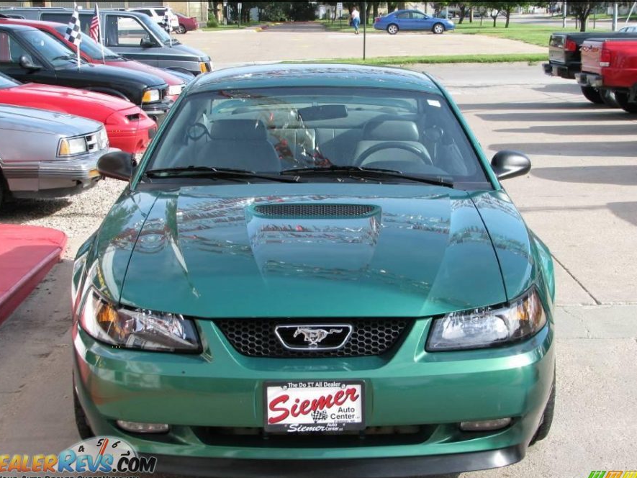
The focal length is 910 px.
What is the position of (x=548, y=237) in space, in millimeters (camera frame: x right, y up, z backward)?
(1923, 9, -7596)

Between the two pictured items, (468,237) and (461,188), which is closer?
(468,237)

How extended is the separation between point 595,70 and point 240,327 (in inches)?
556

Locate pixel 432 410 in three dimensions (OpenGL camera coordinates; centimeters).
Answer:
(37, -55, -293)

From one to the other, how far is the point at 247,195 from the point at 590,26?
63.7 m

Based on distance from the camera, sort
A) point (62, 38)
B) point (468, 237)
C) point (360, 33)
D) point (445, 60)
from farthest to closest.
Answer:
point (360, 33) → point (445, 60) → point (62, 38) → point (468, 237)

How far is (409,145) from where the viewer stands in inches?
183

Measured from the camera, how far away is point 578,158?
1185cm

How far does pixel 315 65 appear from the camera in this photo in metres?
5.45

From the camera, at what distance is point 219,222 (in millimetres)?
3655

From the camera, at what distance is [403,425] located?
116 inches

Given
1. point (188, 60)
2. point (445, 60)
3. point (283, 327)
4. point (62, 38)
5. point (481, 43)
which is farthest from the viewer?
point (481, 43)

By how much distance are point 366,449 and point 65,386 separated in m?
2.07

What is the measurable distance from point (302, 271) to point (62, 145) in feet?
17.4

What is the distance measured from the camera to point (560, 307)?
5767 mm

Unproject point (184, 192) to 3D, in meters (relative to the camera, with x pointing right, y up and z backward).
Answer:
(-0.61, 0.21, -4.12)

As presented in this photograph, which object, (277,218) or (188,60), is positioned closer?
(277,218)

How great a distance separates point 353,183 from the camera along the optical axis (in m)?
4.22

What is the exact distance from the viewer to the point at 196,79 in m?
5.24

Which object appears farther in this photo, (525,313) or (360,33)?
(360,33)

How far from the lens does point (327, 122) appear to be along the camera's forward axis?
4.77 meters

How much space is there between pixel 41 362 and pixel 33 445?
3.61ft

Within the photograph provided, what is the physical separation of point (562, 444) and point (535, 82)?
20491 mm
